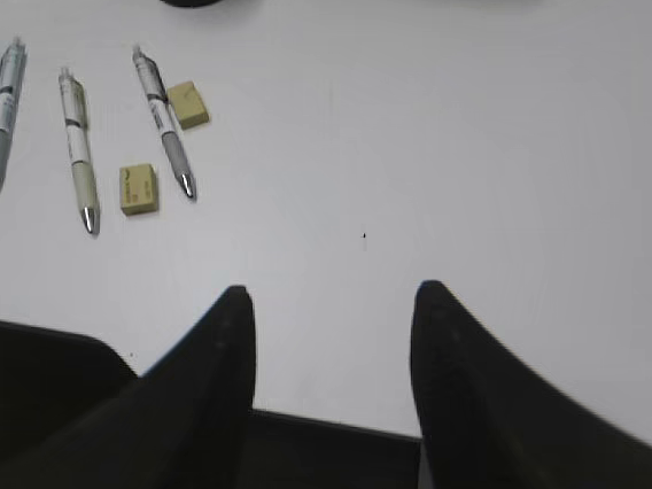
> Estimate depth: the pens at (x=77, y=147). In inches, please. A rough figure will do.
Roughly 15 inches.
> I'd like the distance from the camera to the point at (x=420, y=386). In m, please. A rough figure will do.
Approximately 0.11 meters.
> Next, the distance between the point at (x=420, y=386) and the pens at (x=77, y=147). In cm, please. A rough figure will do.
That's roughly 34 centimeters.
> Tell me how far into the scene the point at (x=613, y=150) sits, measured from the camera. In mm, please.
It's about 386 millimeters away.
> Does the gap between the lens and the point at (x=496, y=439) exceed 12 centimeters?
No.
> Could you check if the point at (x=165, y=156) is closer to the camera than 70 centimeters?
Yes.
